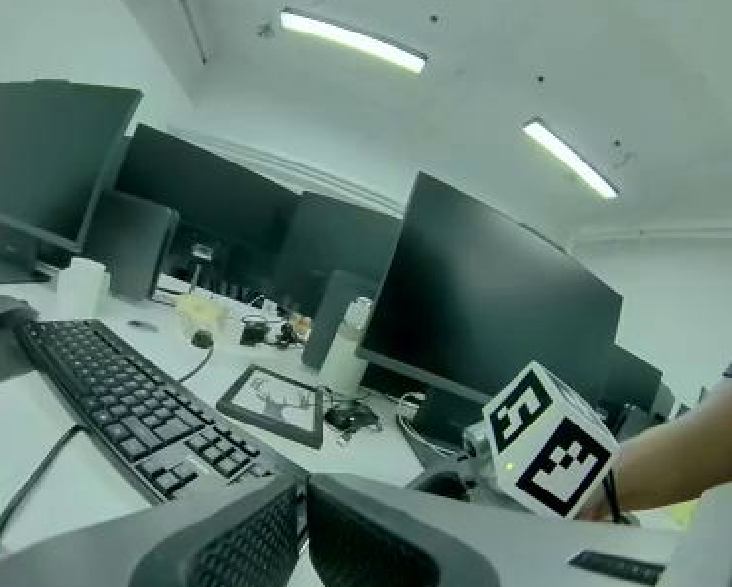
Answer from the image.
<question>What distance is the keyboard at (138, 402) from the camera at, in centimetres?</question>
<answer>approximately 23.2 cm</answer>
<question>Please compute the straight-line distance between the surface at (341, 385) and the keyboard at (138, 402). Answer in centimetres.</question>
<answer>approximately 39.4 cm</answer>
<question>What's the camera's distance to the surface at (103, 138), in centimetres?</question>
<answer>approximately 37.7 cm</answer>
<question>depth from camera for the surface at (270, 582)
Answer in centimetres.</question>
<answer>approximately 6.3 cm</answer>
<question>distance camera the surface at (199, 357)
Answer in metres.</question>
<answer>approximately 0.470 m</answer>
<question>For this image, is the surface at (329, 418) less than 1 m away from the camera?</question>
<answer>yes</answer>
